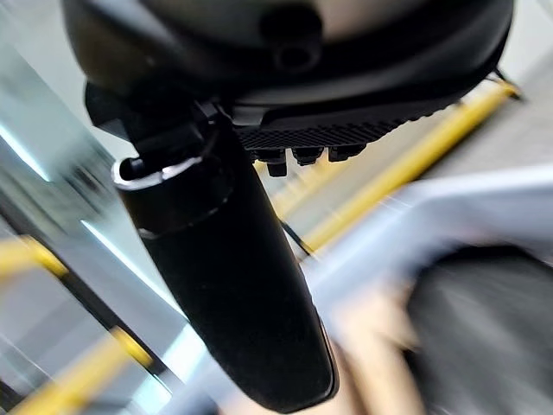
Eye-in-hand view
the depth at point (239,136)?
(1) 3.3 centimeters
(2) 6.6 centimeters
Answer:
2
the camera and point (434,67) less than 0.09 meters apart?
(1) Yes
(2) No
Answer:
1
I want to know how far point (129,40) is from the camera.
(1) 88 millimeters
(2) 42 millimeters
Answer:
2
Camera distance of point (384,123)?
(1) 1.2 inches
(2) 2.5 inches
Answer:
2
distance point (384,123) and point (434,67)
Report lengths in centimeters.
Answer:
1.7 centimeters
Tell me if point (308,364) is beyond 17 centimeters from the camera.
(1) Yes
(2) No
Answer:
2
